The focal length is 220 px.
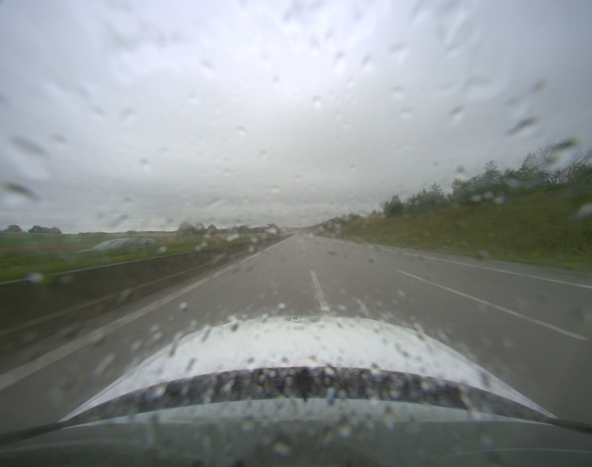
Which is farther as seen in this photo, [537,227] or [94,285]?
[537,227]

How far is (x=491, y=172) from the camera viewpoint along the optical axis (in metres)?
27.4

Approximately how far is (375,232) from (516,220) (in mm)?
30774

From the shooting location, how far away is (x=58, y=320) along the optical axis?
3556 millimetres

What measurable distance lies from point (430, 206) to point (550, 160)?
18422 millimetres

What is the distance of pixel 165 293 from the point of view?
5864 mm

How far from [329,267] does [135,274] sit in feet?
22.9

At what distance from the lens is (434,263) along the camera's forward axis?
1059 centimetres

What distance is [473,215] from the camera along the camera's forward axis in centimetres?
2542

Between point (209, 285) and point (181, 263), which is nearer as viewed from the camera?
point (209, 285)

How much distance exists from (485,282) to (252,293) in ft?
22.5

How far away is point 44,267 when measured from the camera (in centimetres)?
455

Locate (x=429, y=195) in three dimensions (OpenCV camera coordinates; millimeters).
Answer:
(25165, -6934, 42943)

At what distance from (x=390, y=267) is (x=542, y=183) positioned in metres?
31.6

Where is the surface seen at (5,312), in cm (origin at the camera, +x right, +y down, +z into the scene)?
(-398, 107, 299)

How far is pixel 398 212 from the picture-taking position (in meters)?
56.7

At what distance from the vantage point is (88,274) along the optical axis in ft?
14.0

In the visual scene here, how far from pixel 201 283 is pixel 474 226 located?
84.5 ft

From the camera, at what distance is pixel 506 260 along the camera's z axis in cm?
1136

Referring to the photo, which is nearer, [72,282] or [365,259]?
[72,282]

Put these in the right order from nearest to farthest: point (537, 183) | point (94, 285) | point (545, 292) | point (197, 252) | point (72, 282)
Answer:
1. point (72, 282)
2. point (94, 285)
3. point (545, 292)
4. point (197, 252)
5. point (537, 183)

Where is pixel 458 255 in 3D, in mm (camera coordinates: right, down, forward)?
(9874, 1466, 13799)

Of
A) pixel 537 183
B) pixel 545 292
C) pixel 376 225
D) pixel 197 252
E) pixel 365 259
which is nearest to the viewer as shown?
pixel 545 292
